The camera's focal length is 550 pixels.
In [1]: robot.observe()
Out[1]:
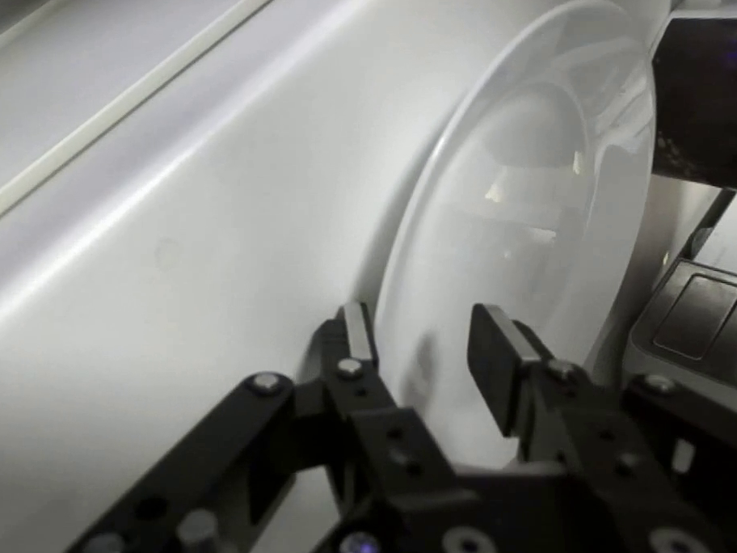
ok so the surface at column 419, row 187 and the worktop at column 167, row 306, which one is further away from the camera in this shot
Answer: The surface at column 419, row 187
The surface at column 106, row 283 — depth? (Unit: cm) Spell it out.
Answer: Eleven centimetres
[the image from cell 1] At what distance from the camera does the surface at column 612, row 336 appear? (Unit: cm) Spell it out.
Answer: Thirty-six centimetres
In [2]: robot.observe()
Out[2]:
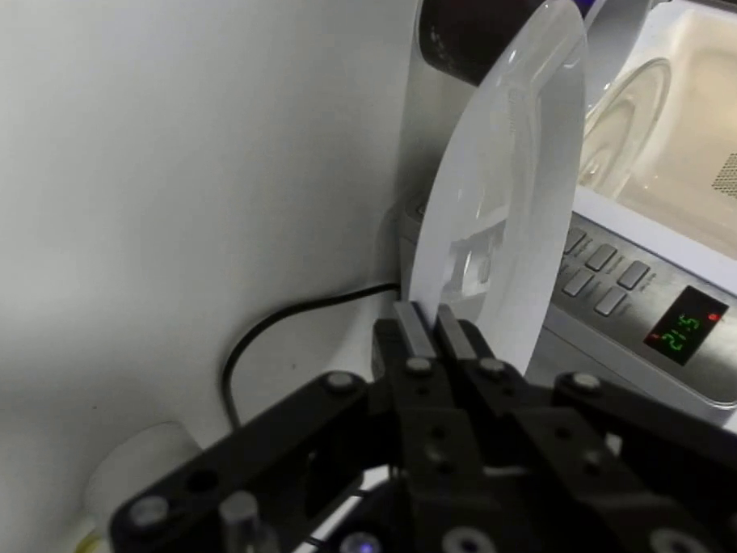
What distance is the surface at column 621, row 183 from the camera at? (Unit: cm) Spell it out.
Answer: Seventy-one centimetres
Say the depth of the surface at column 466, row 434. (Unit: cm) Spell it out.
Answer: Ten centimetres
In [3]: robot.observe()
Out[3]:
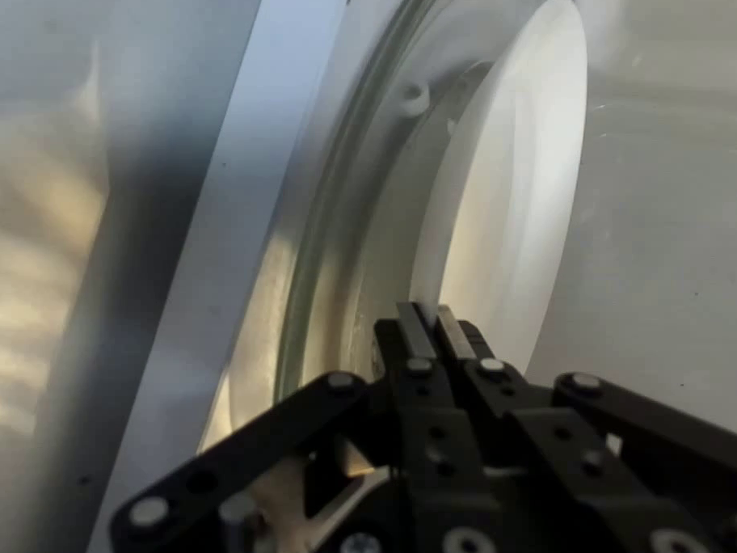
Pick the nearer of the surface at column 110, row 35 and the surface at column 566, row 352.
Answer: The surface at column 110, row 35
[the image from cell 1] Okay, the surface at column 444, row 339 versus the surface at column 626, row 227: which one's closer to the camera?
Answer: The surface at column 444, row 339
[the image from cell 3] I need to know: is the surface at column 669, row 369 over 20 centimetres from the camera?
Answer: Yes
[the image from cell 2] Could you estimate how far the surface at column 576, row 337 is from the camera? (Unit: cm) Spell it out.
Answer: Thirty-six centimetres
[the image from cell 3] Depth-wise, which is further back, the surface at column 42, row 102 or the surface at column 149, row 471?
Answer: The surface at column 149, row 471
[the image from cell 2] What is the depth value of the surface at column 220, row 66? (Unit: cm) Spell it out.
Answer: Twenty-five centimetres
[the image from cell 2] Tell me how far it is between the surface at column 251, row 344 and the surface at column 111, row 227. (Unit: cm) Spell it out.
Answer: Sixteen centimetres
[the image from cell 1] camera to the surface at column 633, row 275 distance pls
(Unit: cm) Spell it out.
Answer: Thirty-six centimetres
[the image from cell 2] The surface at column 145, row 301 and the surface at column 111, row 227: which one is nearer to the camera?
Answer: The surface at column 111, row 227
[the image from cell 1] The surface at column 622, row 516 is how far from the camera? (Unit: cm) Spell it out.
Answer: Eight centimetres
